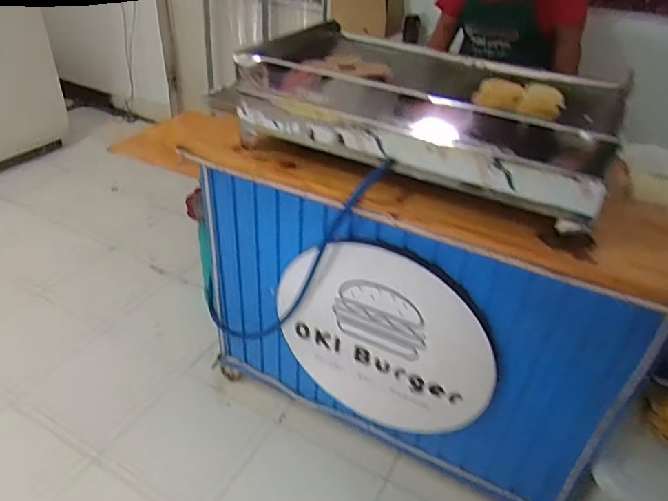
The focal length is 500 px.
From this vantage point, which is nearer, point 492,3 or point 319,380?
point 319,380

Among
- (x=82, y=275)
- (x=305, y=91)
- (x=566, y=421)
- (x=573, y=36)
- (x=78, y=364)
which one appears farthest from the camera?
(x=82, y=275)

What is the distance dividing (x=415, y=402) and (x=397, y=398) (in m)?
0.053

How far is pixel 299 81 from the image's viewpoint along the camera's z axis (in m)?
1.006

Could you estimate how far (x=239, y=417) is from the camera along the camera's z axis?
1.687m

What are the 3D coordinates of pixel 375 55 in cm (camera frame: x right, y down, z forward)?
(11.3, -52.8, 136.0)

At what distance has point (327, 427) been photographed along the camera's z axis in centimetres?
160.6

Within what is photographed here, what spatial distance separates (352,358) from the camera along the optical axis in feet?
4.302

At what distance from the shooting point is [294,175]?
109.2 cm

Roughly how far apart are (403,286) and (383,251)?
0.300 feet

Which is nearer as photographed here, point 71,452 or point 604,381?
point 604,381

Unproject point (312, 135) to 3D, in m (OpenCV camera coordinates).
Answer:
(-0.044, -0.239, 1.049)

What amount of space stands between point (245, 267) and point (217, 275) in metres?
0.118

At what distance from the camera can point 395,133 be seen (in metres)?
0.963

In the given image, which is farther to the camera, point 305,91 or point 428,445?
point 428,445

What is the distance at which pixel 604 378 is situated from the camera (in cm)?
101.4

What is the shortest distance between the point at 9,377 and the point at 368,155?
147.4 cm

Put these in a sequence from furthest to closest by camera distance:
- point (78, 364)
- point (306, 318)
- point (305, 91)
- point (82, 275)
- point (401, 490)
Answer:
point (82, 275), point (78, 364), point (401, 490), point (306, 318), point (305, 91)

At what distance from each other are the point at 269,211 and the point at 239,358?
59.0 cm

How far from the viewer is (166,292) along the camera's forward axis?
203.7 centimetres

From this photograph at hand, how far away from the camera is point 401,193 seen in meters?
1.021

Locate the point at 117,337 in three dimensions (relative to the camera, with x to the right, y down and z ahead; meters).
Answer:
(-0.824, 0.332, 1.914)

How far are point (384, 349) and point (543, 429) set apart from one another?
1.357 feet
